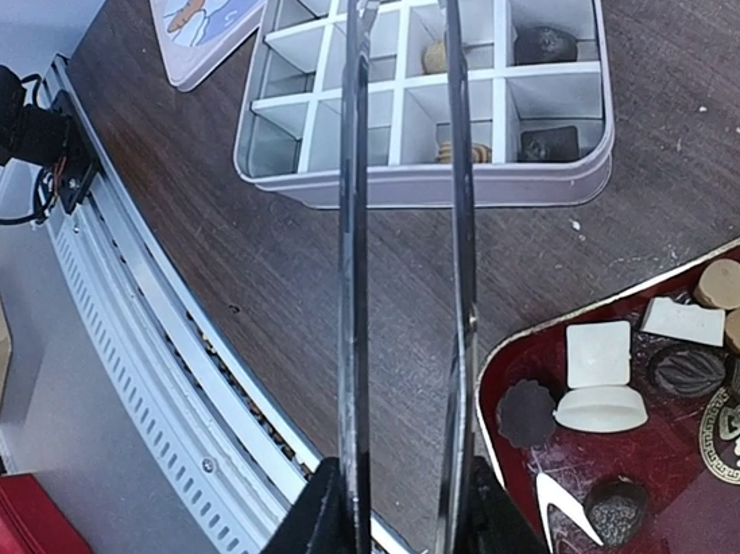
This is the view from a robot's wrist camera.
the chocolate at (688, 372) range from camera (inches): 6
lateral move to align with the red tray at (702, 516) (inches; count right as positive): 6
the chocolate at (688, 372) horizontal side vs hand: right
the red tray at (702, 516) forward offset from the jaw tips along the gripper's pointing direction (inches): 1
